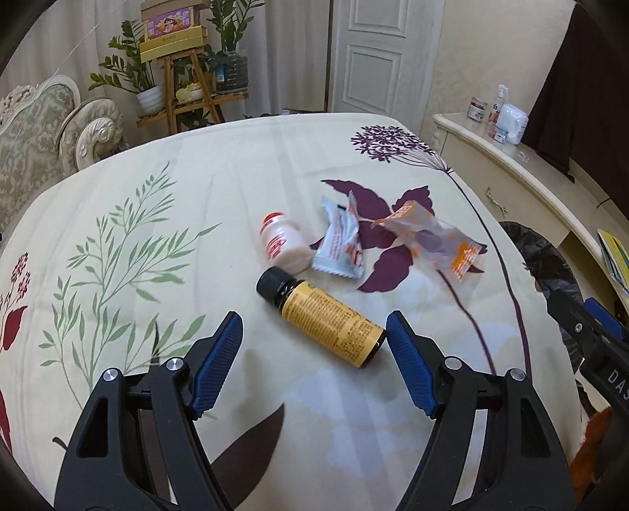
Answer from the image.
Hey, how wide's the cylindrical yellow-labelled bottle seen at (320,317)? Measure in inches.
Just about 0.9 inches.
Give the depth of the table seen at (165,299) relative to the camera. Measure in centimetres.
Depth: 13.6 centimetres.
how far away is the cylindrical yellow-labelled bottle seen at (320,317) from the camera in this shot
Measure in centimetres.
The cylindrical yellow-labelled bottle seen at (320,317) sits about 11.2 centimetres away.
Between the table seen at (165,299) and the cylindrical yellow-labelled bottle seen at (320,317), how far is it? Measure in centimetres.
10.4 centimetres or so.
